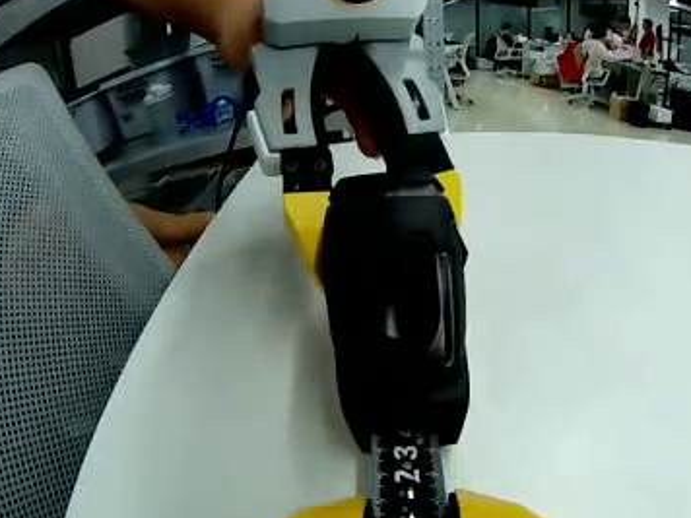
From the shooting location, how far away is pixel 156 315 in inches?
9.60

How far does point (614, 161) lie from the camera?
15.50 inches

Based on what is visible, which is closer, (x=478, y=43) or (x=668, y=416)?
(x=668, y=416)

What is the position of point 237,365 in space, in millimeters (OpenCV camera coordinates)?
(-55, 52, 195)

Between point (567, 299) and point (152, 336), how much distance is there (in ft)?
0.794

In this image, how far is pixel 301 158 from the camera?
0.181m

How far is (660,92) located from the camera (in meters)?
3.117

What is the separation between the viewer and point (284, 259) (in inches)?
10.97

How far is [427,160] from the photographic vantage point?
191mm

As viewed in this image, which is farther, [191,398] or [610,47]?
[610,47]

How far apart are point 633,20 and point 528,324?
631.3 centimetres

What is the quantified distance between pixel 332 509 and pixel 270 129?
0.157 meters

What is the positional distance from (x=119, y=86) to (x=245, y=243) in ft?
3.952

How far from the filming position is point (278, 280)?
0.846ft

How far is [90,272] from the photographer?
22.4 centimetres

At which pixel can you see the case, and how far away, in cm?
(394, 309), 11.7 cm

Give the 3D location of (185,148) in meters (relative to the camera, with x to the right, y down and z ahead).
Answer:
(-0.428, -0.295, 1.002)

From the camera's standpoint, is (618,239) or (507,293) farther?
(618,239)
